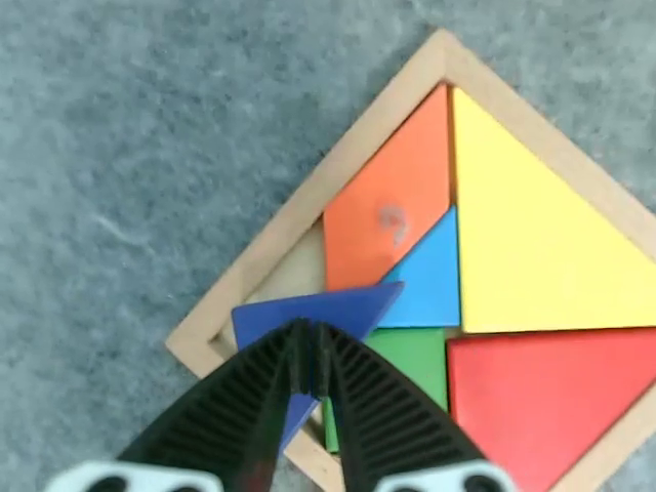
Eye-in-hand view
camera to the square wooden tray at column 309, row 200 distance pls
133 mm
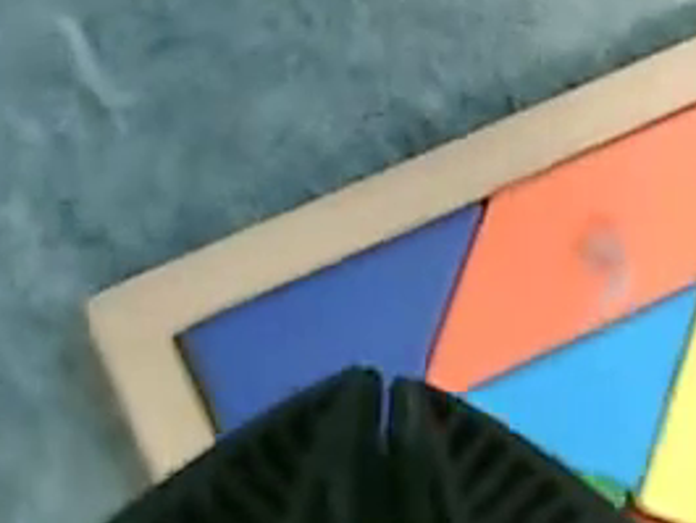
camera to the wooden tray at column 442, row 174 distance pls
181 mm
